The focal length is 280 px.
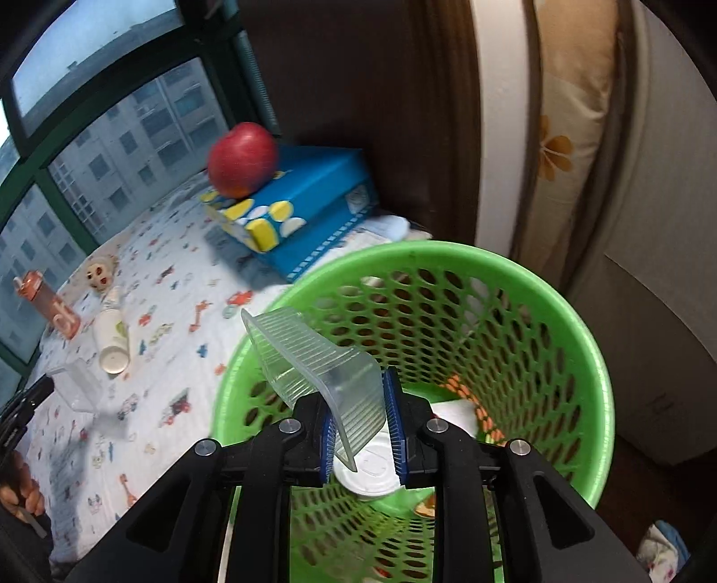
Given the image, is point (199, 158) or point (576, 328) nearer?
point (576, 328)

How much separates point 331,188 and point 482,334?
211mm

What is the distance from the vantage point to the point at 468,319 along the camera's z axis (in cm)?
24.6

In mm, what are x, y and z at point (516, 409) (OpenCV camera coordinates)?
(159, 104, 229)

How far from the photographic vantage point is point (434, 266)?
0.223 meters

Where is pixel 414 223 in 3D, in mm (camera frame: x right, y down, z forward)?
(67, -97, 311)

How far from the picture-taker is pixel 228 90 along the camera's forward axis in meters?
0.569

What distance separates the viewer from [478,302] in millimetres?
226

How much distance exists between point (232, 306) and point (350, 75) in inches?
11.36

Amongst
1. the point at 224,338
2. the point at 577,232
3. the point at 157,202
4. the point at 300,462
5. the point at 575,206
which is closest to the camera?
the point at 300,462

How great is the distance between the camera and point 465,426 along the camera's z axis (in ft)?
0.987

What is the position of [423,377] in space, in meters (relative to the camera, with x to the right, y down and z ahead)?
(0.089, 0.099, 0.361)

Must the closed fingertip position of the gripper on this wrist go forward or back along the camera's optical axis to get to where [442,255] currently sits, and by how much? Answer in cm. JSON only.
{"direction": "forward", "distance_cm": 8.4}

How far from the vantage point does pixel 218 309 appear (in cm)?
30.7

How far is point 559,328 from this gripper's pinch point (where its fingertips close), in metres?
0.147

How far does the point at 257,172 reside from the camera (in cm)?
25.8

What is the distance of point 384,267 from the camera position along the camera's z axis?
0.230 meters

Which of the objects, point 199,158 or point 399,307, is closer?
point 399,307

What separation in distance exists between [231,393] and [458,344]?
0.740 ft

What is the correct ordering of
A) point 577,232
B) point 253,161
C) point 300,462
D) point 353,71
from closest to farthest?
point 300,462 < point 353,71 < point 253,161 < point 577,232

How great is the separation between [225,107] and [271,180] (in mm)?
639

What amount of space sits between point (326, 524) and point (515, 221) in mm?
677

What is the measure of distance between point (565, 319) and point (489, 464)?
14.2 cm

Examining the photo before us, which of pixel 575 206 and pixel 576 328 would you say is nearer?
pixel 576 328

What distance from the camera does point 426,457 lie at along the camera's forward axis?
0.067 metres

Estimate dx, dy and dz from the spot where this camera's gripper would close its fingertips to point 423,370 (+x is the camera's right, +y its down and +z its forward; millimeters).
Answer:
(84, 48, 217)

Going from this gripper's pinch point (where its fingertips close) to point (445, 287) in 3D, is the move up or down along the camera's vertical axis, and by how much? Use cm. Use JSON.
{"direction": "up", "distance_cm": 5.2}
